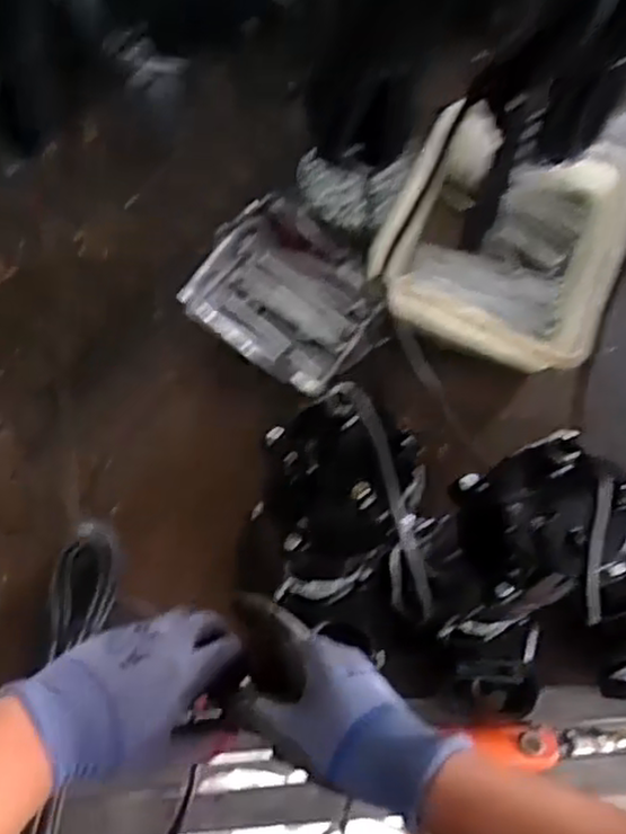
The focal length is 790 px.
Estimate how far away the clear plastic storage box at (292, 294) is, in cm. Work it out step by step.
Edges: (217, 232), (363, 358)
Physical size ~ 19.7 cm
Size in pixels = sqrt((363 - 217)**2 + (358 - 232)**2) = 193 px
Depth = focal length * physical size / size in pixels = 790 * 19.7 / 193 = 80.6 cm
